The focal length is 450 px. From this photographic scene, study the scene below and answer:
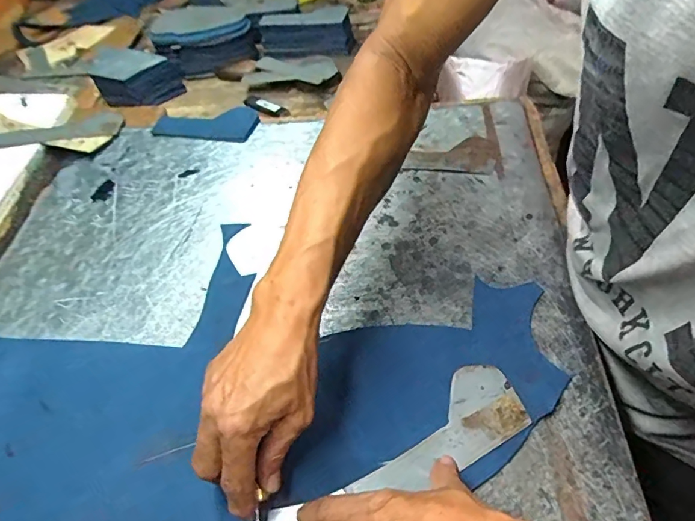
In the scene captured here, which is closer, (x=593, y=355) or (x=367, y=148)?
(x=367, y=148)

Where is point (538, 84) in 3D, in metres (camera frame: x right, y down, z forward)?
(0.463, -0.426, 1.070)

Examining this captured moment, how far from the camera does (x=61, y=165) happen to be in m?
0.633

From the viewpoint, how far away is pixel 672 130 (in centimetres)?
22.5

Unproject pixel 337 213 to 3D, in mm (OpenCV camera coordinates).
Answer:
(-7, -35, 332)

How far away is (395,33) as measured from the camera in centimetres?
33.0

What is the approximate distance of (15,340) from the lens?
17.89 inches

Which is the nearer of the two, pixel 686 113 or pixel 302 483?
pixel 686 113

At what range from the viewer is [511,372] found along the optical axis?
0.388 metres

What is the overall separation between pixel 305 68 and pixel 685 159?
62.2 cm

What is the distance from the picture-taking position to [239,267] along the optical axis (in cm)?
48.8

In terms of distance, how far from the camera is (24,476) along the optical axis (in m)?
0.378

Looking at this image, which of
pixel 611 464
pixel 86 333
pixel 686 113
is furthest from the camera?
pixel 86 333

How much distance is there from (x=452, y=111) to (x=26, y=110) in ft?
2.053

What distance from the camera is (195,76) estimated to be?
759 mm

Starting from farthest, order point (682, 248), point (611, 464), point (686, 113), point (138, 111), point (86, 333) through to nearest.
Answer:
point (138, 111), point (86, 333), point (611, 464), point (682, 248), point (686, 113)

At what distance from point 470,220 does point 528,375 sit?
0.603ft

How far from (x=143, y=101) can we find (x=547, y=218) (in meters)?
0.630

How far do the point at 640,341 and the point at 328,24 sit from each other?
2.203ft

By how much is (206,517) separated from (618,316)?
1.183 feet

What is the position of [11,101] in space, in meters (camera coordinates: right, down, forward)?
(-0.517, -0.245, 0.704)

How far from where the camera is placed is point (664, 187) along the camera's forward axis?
0.260 metres

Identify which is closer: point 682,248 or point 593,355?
point 682,248
